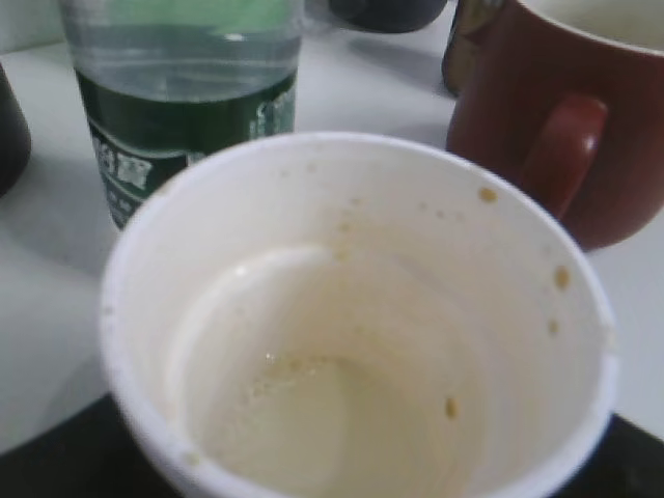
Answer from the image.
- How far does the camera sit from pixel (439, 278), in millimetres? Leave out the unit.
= 114
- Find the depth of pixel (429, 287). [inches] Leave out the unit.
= 4.6
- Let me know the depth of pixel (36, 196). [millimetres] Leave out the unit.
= 200
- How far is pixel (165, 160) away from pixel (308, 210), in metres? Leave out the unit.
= 0.042
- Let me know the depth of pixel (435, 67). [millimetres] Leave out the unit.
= 319
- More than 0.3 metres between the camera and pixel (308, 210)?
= no
